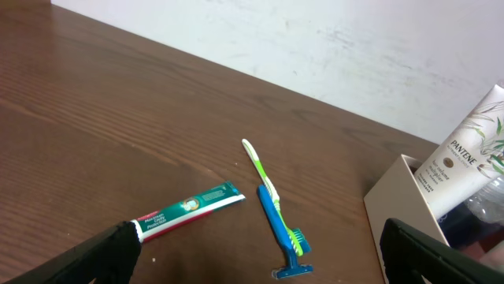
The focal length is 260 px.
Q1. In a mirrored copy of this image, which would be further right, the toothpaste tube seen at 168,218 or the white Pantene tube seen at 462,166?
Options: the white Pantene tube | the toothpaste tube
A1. the toothpaste tube

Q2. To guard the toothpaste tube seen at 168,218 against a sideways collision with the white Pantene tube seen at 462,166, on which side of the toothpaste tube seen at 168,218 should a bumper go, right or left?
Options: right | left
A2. right

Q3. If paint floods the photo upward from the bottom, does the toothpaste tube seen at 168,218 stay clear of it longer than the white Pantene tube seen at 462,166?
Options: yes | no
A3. no

